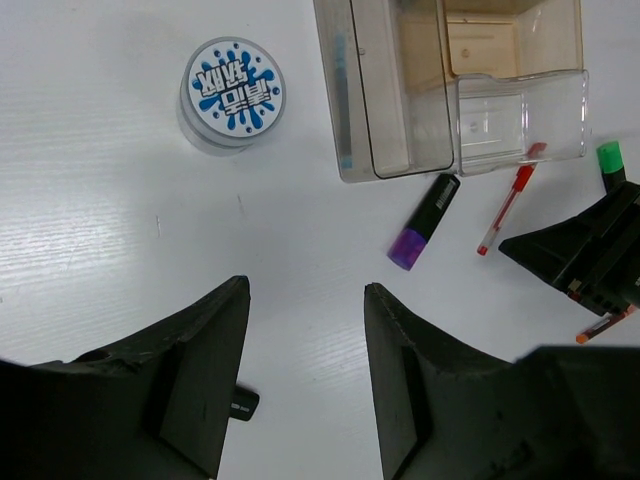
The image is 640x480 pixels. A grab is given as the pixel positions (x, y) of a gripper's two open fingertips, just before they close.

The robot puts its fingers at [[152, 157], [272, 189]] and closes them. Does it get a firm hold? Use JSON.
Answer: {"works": false, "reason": "misses"}

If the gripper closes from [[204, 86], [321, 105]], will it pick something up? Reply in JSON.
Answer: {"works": false, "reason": "finger_hits_object"}

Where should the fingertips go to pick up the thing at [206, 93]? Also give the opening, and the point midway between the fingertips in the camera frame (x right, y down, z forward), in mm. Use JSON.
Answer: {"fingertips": [[172, 60], [279, 140]], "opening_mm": 86, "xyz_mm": [-63, -97, 270]}

